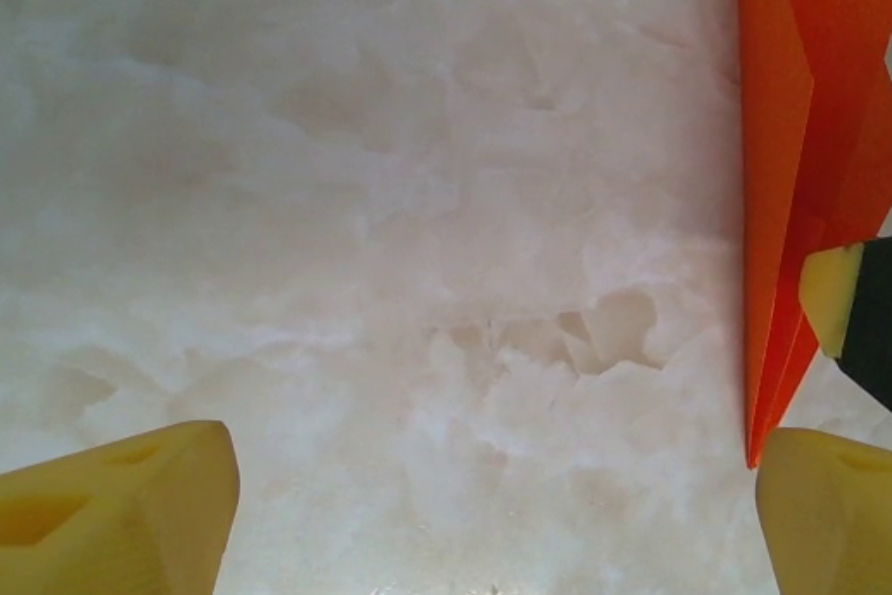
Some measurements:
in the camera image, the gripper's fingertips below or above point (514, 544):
above
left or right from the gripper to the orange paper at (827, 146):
right
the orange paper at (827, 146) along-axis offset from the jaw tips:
18.1 centimetres
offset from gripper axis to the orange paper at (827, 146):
right: 12.9 centimetres, down: 2.1 centimetres
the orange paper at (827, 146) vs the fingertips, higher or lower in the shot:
higher
